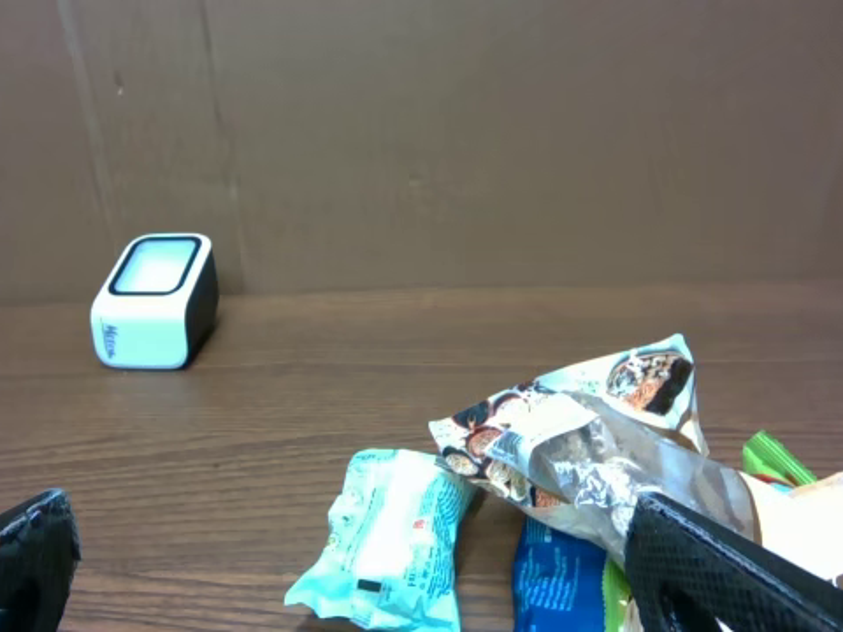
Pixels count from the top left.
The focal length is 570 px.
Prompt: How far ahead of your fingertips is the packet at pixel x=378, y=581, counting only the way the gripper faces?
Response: 0.110m

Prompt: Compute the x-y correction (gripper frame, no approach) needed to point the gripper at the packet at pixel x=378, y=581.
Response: 0.013m to the right, then 0.144m down

